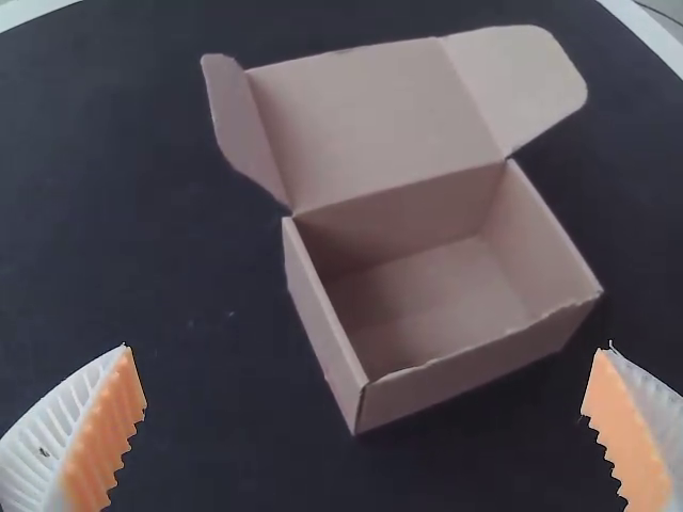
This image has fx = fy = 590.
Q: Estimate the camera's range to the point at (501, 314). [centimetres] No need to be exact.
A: 45cm from the camera.
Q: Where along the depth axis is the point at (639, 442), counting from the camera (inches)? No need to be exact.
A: Close to 4in.
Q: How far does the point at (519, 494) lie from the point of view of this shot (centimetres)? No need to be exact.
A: Maybe 37cm.
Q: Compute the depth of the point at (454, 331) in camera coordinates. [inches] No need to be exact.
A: Its depth is about 17in.
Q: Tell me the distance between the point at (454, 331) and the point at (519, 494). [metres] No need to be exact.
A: About 0.13m.
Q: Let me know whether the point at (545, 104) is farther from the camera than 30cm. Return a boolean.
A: True
